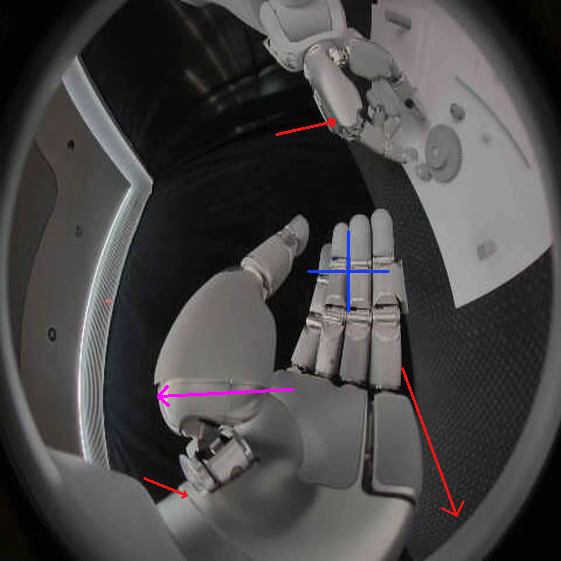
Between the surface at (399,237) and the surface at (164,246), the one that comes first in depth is the surface at (399,237).
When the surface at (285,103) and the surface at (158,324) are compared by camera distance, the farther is the surface at (285,103).
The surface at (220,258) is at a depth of 797 mm.
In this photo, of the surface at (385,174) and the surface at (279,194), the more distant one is the surface at (279,194).
